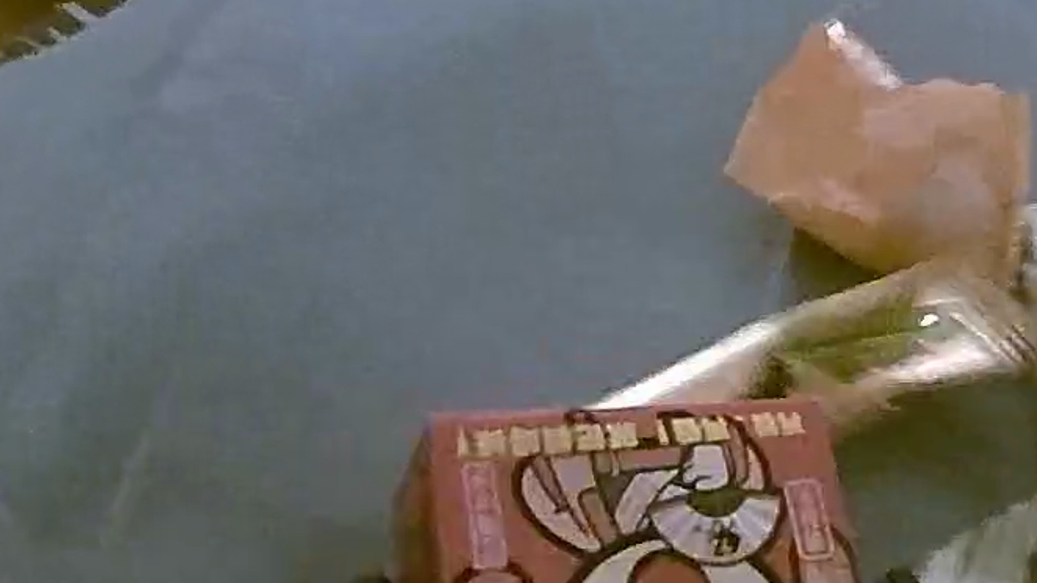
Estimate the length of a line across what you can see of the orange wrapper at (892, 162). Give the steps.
True size ≈ 5.9 cm
Opposite edges: (751, 106), (1030, 218)
Size in the image = √((1030 - 751)² + (218 - 106)²) = 301 px
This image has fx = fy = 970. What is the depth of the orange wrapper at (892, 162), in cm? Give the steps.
Distance = focal length × true size / size in the image = 970 × 5.9 / 301 = 19.0 cm
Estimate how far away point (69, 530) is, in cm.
11.1
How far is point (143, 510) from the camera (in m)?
0.12
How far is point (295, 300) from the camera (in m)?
0.14
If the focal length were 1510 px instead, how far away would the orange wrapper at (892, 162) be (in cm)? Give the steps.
Distance = focal length × true size / size in the image = 1510 × 5.9 / 301 = 29.6 cm
